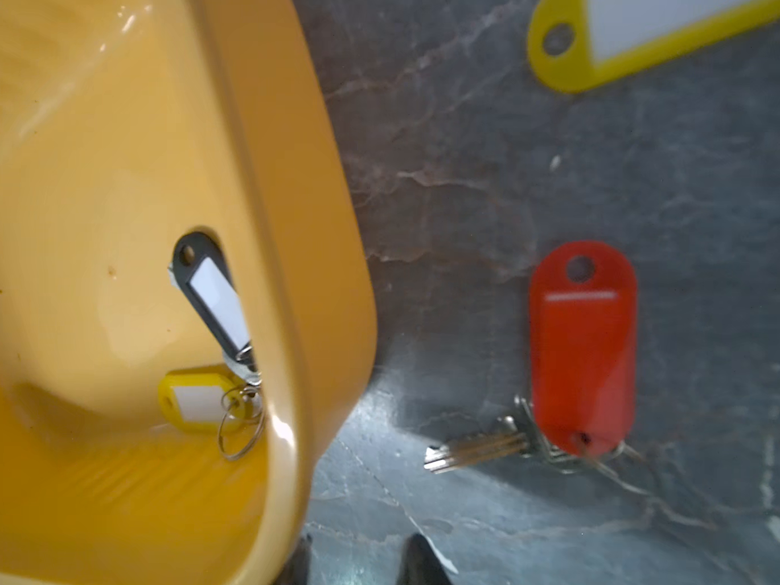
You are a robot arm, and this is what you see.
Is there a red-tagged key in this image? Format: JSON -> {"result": true}
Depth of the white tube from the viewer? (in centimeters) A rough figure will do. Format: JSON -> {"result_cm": null}
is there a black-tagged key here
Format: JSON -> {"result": true}
